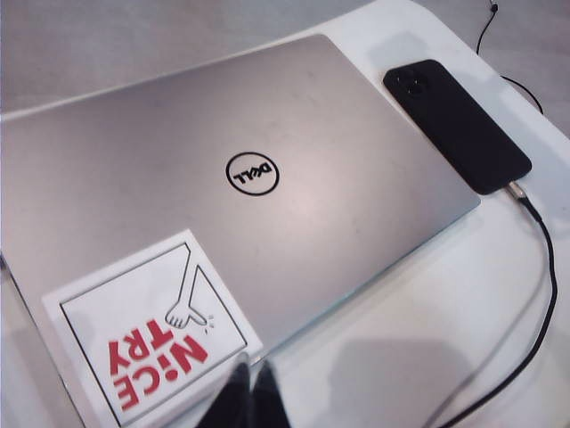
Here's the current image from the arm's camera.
Prompt: How far does the TCP still need to travel forward to reach the level of the phone at (454, 125)? (in metres)
Response: Ignoring sideways offset, the phone at (454, 125) is ahead of the fingertips along the gripper's axis by 0.33 metres.

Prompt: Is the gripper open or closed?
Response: The gripper looks closed, with its dark tips close together.

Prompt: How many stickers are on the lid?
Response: There is one sticker on the lid.

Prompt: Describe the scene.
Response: A closed silver Dell laptop lies on a white table, with a white sticker reading "Nice Try" in red on its lid. Beside it is a black phone with a dark cable plugged into it. The dark tips of a gripper show at the bottom edge.

Prompt: lateral offset of the phone at (454, 125) from the gripper fingers? (in metres)
Response: The horizontal offset in the image from the tool tip to the phone at (454, 125) is 0.17 metres to the right.

